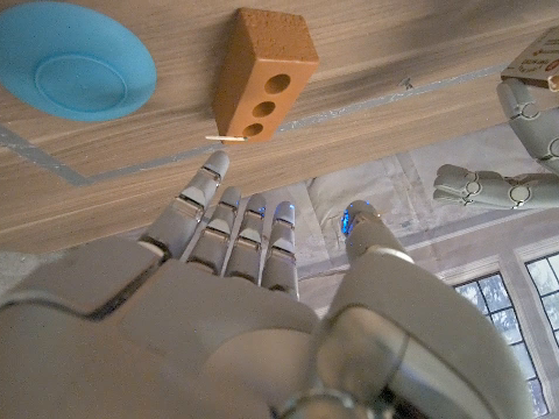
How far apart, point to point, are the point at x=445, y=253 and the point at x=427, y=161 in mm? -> 203 mm
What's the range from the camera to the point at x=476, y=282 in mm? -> 584 mm
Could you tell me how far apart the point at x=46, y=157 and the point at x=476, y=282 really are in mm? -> 755 mm
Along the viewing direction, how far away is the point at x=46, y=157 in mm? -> 234 mm
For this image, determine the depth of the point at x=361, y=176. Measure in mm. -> 626 mm
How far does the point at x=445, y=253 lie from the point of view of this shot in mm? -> 593 mm
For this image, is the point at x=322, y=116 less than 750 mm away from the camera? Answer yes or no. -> Yes
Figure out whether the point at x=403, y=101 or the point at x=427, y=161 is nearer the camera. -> The point at x=403, y=101
